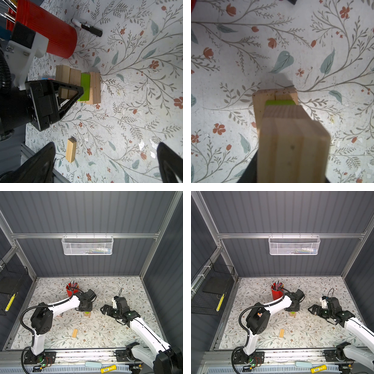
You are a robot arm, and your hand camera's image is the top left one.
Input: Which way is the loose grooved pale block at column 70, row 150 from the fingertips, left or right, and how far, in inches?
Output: 4.1in left, roughly.
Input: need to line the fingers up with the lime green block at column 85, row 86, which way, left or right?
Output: It's left for the lime green block at column 85, row 86.
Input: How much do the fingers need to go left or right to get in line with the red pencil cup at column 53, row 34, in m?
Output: Should be 0.142m left.
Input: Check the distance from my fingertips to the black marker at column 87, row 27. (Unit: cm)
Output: 29.3cm, roughly.
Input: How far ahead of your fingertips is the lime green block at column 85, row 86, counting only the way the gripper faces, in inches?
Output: About 6.1in.
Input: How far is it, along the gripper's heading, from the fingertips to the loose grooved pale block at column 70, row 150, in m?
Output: Approx. 0.141m.
